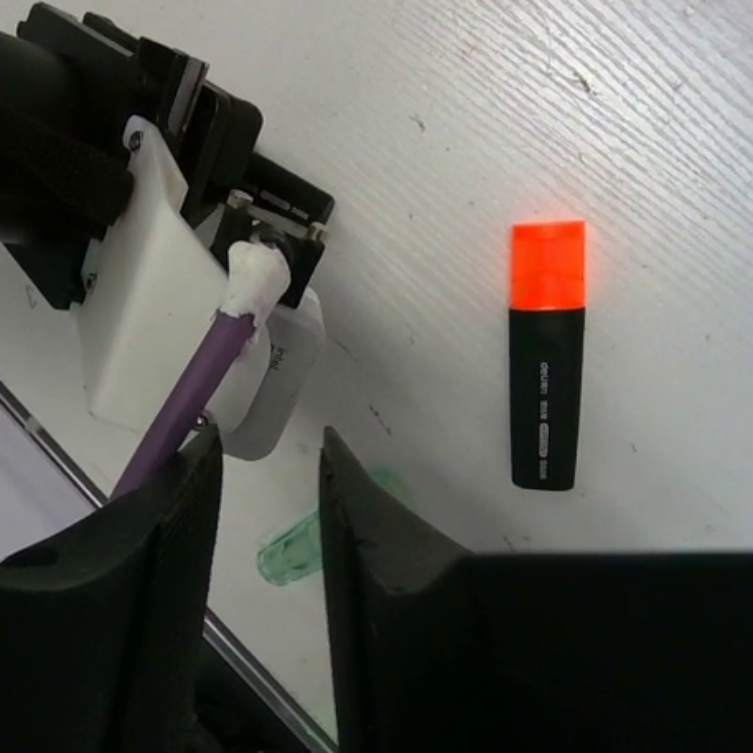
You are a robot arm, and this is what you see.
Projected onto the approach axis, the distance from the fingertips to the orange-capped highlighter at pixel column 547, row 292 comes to 3.6 in.
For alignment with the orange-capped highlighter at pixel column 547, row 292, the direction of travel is right.
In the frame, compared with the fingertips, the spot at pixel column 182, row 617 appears lower.
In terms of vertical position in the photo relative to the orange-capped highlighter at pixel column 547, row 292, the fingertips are further down.
